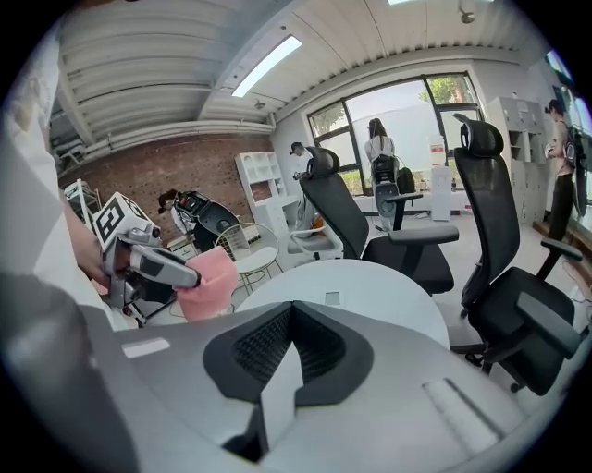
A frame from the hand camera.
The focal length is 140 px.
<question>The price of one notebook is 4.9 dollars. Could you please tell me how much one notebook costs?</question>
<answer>4.9 dollars.</answer>
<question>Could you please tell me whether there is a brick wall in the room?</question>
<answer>Yes, there is a brick wall in the room.</answer>
<question>Need depth of the cloth located at column 209, row 281 from the camera. In meters, please. A rough figure will do. Tell me briefly.</question>
<answer>0.2 meters from the camera.</answer>
<question>From where this photo was taken, how far away is point column 406, row 241? In meters, please. A rough figure will do. Tell me briefly.</question>
<answer>Point column 406, row 241 sits about 0.4 meters away.</answer>
<question>Determine whether point column 261, row 243 is located at a distance greater than 4 meters from the camera. Return a boolean.</question>
<answer>false</answer>
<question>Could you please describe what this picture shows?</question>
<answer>A fisheye view of a bright room with a round white table, black office chairs, several people in the background, and a gripper holding something pink on the left.</answer>
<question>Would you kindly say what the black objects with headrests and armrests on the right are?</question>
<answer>Office chairs.</answer>
<question>I need the actual distance from the cloth located at column 209, row 281 to point column 311, row 217, not the on-screen one. In meters, please. A rough figure will do. Tell me briefly.</question>
<answer>Roughly 1.1 meters.</answer>
